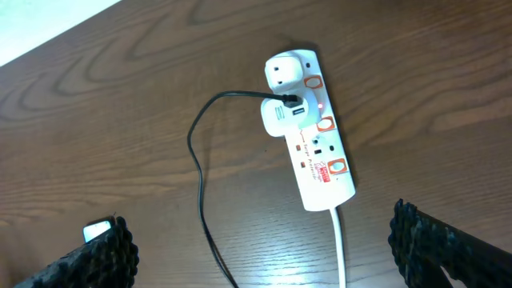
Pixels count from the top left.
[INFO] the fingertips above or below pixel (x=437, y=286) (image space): Above
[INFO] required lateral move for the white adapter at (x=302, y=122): Right
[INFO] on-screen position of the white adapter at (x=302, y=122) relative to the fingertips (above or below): Above
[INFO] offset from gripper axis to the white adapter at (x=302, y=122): Right: 0.055 m and down: 0.032 m
